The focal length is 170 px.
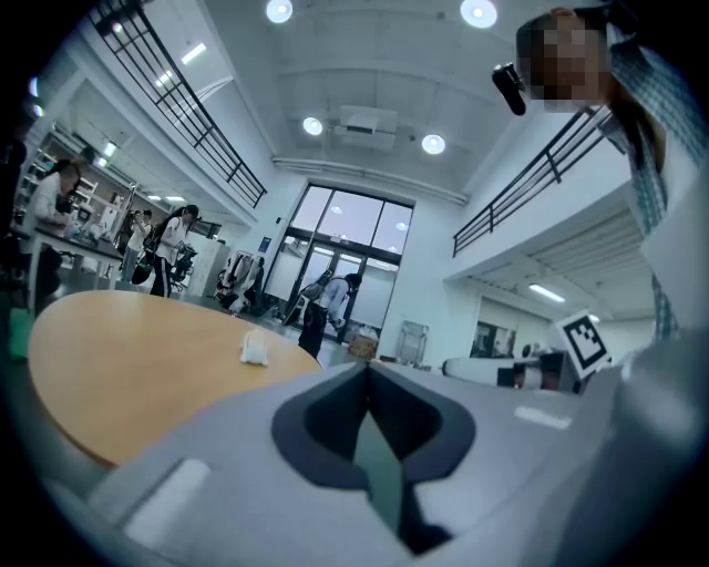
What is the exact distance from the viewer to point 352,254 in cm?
360.5

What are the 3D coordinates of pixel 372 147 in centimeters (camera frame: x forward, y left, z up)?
(323.3, -35.5, 309.5)

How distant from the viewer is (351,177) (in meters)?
3.506

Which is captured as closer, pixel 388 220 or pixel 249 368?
pixel 249 368

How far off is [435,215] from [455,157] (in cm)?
134.0

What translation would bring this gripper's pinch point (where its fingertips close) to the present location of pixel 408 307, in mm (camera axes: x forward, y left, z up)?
(3100, -999, -449)

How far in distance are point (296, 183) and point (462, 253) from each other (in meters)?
3.964

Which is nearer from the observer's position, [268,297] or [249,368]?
[249,368]

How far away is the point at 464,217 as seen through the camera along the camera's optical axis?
3.243 m

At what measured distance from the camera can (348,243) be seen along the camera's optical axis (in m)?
3.607

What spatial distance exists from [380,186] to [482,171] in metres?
2.191

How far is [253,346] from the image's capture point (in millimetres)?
444

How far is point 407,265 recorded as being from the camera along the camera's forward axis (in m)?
3.328

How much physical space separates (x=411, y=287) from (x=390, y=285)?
46.0 centimetres

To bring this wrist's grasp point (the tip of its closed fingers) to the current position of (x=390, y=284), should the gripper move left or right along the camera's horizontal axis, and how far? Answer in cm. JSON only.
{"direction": "right", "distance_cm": 70.1}

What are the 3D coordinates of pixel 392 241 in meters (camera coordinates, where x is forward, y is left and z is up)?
(3.622, -0.788, 0.895)

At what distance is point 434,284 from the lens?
10.762 feet

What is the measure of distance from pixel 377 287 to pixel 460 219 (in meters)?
2.552

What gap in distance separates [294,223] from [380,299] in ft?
8.575

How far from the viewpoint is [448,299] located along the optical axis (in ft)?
10.635

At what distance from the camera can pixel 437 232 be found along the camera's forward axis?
134.60 inches

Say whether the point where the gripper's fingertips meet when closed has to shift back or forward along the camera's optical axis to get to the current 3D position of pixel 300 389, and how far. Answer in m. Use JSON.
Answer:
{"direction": "back", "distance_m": 0.040}

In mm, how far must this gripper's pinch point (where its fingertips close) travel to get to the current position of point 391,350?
3292

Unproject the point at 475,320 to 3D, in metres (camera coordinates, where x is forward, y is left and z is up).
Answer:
(3.183, -2.603, -0.851)

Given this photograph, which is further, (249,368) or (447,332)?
(447,332)
